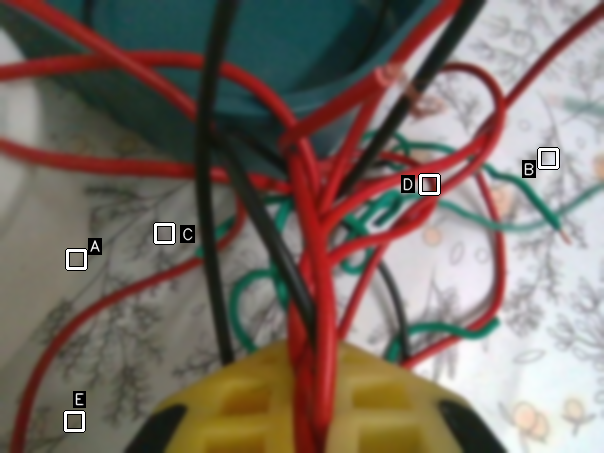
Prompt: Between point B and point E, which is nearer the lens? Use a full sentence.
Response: Of the two, point E and point B, the one nearest the camera is point E.

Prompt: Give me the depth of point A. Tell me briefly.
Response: Measured from the camera, point A is 13.2 cm away.

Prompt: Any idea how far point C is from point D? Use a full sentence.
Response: A straight line from point C to point D would be 10.5 cm long.

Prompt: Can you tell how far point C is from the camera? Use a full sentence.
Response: From the viewpoint of this photo, point C is 14.0 cm away.

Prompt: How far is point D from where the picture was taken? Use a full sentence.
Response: Along the camera's viewing axis, point D is 14.6 cm out.

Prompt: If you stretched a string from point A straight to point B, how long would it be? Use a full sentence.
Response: The segment joining point A and point B has a length of 21.2 cm.

